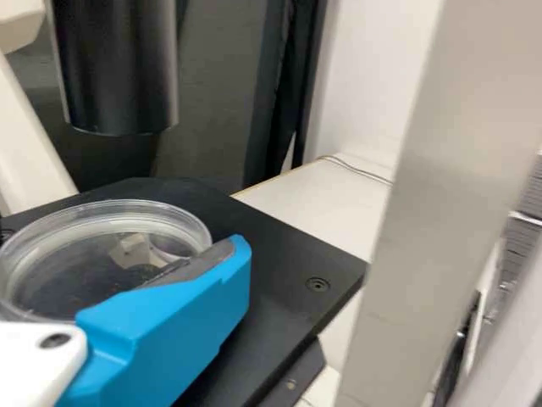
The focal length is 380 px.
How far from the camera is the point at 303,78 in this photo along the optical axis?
820 millimetres

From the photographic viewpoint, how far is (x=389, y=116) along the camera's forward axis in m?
0.744

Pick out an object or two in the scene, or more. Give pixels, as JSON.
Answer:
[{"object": "stage", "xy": [289, 255]}, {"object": "clear petri dish", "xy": [102, 212]}]
